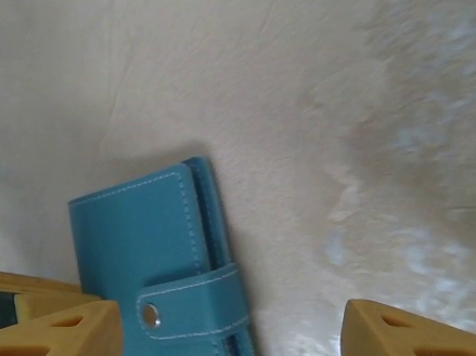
Operator: Assuming the small teal-blue leather card holder at 149,234 stays put, should the strap at 196,308 be carried down or up in the picture to reach it?
Robot: Up.
Operator: With fingers that open to 0.011 meters, is the strap at 196,308 too wide for the gripper to close around it? True or false?
Robot: True.
Operator: Give the horizontal direction the small teal-blue leather card holder at 149,234 has to move in to be centred in the image.
Robot: Right.
